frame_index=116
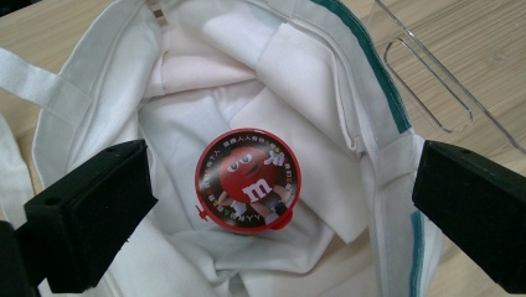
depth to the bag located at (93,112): 20 cm
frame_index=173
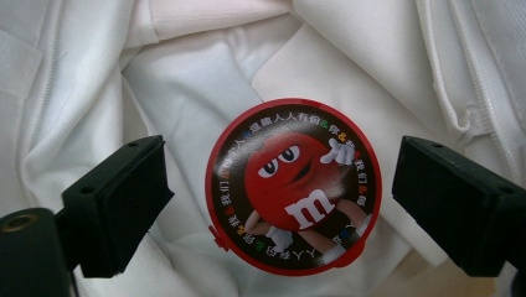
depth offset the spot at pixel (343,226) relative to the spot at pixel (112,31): -5 cm
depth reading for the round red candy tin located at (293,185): 9 cm
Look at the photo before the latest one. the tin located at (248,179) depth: 16 cm
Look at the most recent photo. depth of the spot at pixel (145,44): 18 cm
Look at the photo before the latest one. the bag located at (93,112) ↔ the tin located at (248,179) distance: 14 cm
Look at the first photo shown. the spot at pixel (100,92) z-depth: 21 cm
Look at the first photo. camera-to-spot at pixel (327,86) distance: 23 cm
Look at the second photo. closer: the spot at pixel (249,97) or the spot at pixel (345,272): the spot at pixel (345,272)
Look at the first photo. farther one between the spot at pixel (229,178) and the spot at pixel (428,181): the spot at pixel (229,178)
